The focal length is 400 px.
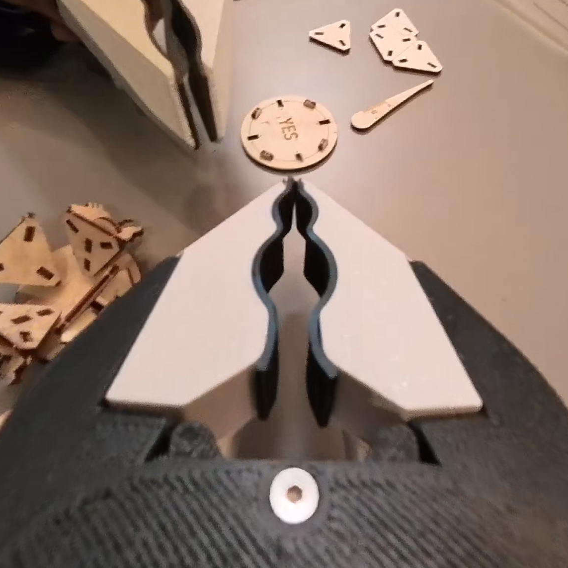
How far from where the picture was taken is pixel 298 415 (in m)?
0.163

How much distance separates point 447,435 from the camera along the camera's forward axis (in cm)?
6.4

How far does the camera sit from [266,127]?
0.210m

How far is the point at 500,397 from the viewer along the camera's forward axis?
0.068 meters

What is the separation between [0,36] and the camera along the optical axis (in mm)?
244

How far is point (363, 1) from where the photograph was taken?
0.819 feet

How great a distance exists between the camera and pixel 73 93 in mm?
227

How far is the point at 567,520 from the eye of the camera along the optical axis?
56 millimetres
